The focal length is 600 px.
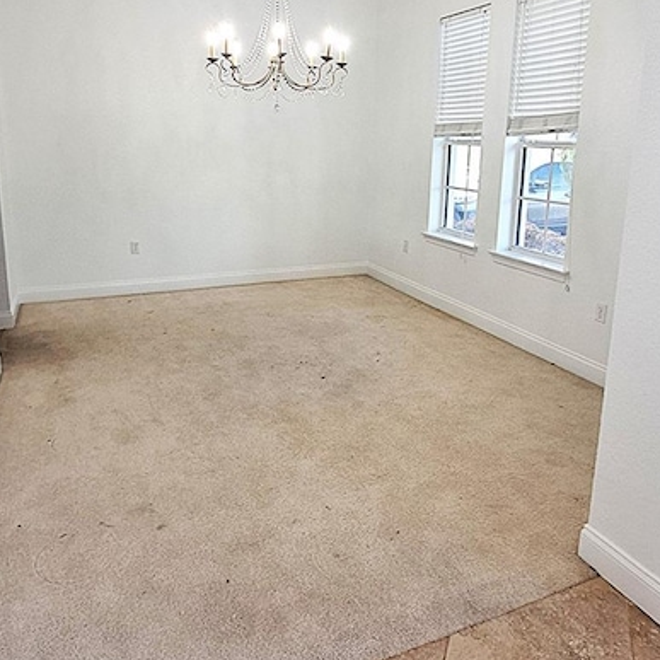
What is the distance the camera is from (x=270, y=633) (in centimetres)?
184

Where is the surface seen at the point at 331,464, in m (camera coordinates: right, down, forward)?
(0.00, 0.56, 2.68)

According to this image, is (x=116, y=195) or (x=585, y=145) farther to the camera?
(x=116, y=195)

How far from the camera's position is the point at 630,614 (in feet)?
6.38

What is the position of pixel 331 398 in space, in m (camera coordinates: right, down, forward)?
(0.01, 0.35, 3.30)

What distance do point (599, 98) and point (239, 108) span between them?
296 cm

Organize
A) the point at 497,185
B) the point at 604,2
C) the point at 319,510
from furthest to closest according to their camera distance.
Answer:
the point at 497,185
the point at 604,2
the point at 319,510

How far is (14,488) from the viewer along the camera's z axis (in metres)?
2.46

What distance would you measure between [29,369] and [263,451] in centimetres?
171

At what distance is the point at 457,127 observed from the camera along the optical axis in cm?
440

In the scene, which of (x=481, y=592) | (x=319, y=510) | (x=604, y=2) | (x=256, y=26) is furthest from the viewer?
(x=256, y=26)

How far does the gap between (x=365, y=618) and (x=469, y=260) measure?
3034 mm

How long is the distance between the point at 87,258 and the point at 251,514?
3319 millimetres

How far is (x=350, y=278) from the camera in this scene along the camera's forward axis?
5.79m

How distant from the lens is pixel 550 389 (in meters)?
3.46

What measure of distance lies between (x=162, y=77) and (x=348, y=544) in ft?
13.2

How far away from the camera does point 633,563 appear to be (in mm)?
1973

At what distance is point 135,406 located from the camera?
3.15 metres

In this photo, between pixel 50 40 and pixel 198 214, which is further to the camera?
pixel 198 214

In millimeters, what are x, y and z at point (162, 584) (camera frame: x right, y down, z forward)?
(-533, 791, 2004)

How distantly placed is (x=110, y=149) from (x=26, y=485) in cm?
308

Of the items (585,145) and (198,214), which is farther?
(198,214)

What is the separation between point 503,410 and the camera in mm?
3211
